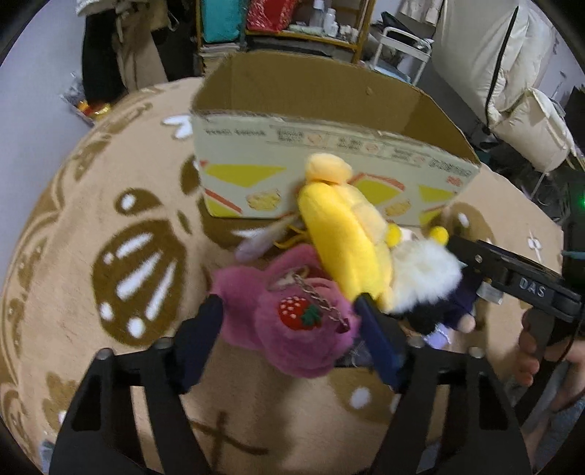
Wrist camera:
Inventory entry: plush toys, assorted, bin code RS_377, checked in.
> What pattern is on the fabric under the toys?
The fabric has a scattered print of leaf and flower shapes.
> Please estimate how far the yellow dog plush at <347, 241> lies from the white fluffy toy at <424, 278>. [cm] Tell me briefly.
Around 5.6 centimetres, point to point.
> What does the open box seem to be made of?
Cardboard
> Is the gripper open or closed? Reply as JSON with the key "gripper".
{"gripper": "open"}
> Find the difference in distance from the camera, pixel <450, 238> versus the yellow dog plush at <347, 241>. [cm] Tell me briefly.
About 5.2 centimetres.
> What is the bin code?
RS_377
